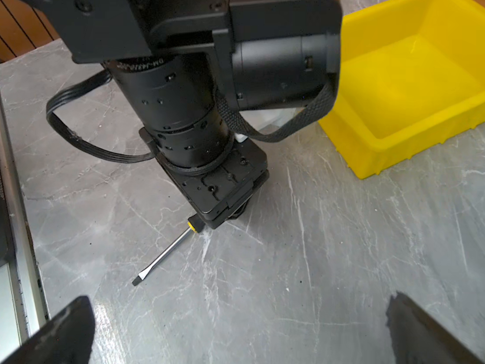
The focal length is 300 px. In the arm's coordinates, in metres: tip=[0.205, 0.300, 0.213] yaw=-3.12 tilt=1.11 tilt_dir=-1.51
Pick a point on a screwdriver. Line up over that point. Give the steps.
Screwdriver: at (193, 230)
Going straight down, the gripper lands at: (258, 352)
Gap right in the image ≈ -0.065 m
Gap up in the image ≈ 0.102 m
Image right, in the arm's axes = (cos(yaw), sin(yaw)) = (cos(-3.12), sin(-3.12)) = (-1.000, -0.022)
Image up, in the arm's axes = (-sin(yaw), cos(yaw)) = (0.022, -1.000)
Move = gap right × image right + gap up × image up = -0.065 × (-1.000, -0.022) + 0.102 × (0.022, -1.000) = (0.067, -0.101) m
Target = tip + move = (0.205, 0.300) + (0.067, -0.101) = (0.272, 0.199) m
Length of the move = √(0.067² + (-0.101)²) = 0.121 m
Lined up before the move (within 0.02 m)? 0.121 ≥ 0.02, so no
